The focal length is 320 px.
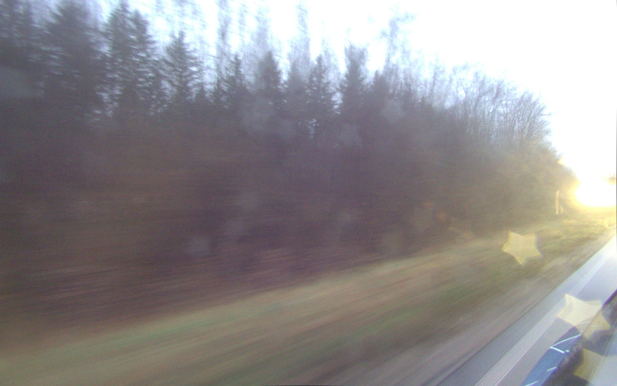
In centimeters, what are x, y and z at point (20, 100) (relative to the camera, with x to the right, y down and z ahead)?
(-491, -148, 551)

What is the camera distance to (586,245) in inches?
363

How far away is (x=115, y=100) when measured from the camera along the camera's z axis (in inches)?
265

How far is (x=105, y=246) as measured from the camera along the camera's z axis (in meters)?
5.67

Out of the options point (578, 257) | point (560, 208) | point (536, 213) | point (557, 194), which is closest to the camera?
point (578, 257)

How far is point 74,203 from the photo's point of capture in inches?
245

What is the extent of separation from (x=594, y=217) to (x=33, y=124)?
936 inches

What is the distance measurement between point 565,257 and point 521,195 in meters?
13.0

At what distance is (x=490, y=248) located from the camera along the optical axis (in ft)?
27.3

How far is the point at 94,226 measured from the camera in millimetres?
5616

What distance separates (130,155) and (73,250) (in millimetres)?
2369

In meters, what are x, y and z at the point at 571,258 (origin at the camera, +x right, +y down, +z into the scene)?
(6.08, 1.51, 7.27)

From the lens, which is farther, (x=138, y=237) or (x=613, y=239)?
(x=613, y=239)

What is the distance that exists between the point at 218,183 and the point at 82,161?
2944 mm

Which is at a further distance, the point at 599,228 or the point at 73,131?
the point at 599,228

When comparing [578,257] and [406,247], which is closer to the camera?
[578,257]

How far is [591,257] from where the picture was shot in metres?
7.39

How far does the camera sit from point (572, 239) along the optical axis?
965cm

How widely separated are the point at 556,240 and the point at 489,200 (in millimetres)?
7223

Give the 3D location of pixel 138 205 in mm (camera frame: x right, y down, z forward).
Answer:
(-3203, 291, 6169)

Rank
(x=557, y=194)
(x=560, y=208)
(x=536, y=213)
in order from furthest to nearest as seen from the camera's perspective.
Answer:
(x=557, y=194) > (x=560, y=208) > (x=536, y=213)

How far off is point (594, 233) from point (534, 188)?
48.4 ft

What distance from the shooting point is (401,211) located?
11.9 m
